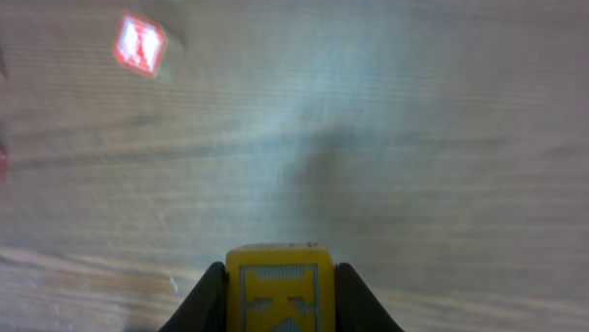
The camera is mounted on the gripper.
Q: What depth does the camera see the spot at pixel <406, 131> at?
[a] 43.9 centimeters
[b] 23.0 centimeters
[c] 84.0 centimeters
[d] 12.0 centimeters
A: b
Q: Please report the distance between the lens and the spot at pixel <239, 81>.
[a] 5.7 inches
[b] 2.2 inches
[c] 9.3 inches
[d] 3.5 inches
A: c
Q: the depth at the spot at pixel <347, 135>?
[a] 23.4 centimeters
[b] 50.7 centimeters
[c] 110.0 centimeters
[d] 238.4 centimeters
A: a
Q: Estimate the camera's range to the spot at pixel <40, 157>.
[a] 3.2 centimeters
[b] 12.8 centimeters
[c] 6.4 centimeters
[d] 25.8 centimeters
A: d
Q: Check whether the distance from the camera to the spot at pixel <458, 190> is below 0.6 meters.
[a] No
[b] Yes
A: b
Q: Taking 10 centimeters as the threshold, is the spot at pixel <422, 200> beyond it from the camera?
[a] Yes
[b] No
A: a
